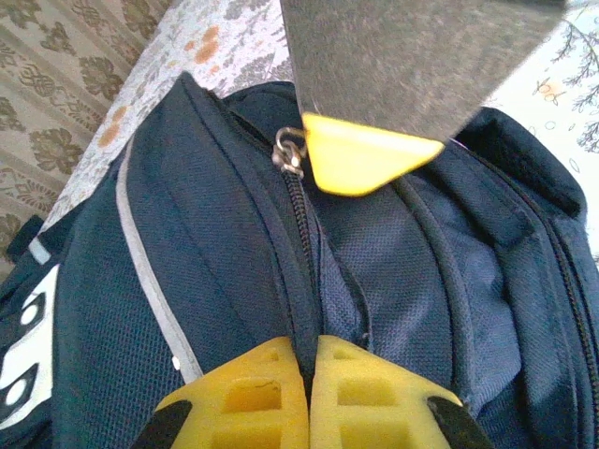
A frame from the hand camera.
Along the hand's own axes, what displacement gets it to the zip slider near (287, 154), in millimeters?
Left: 7 millimeters; up: 42 millimeters; forward: 41 millimeters

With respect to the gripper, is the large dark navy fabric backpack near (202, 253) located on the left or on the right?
Left

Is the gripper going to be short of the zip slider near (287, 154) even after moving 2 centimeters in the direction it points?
Yes

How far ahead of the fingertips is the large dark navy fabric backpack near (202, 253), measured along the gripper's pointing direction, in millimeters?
35 millimeters

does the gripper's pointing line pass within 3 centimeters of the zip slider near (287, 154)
No

